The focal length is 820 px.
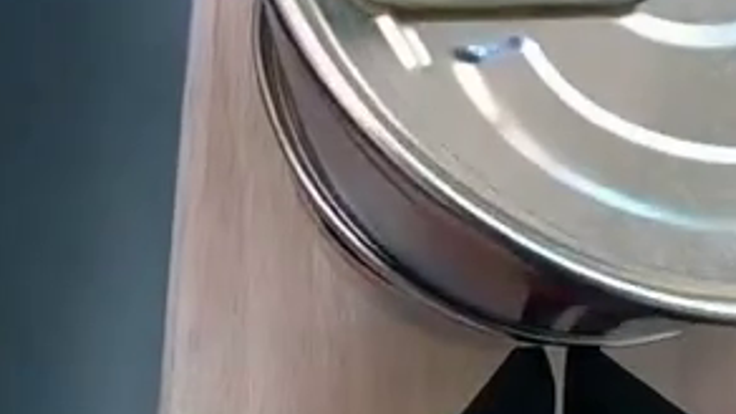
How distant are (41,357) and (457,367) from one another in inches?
2.68

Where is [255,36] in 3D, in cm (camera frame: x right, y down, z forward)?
(-2.0, -3.1, 15.8)

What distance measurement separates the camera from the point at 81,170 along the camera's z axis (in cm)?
15.1

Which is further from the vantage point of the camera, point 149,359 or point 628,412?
point 149,359

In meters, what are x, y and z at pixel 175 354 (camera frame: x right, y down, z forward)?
(-0.031, 0.025, 0.141)

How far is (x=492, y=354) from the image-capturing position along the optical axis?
141 mm

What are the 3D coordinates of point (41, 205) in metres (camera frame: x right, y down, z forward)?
(-0.054, 0.000, 0.149)

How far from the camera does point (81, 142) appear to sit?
0.499ft

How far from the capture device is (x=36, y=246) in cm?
14.7

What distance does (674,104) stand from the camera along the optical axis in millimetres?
76

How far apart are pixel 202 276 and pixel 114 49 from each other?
0.045 metres

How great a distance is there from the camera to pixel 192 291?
0.144 meters

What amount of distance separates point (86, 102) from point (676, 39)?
4.32 inches

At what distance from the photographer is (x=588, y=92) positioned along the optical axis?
0.076 meters

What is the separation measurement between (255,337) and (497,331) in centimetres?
4.1

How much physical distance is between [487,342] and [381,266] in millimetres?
23

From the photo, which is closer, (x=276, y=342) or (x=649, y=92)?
(x=649, y=92)

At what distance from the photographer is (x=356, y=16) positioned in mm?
75

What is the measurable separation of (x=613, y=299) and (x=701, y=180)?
0.015 m

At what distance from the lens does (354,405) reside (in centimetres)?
13.8

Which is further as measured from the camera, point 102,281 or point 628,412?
point 102,281
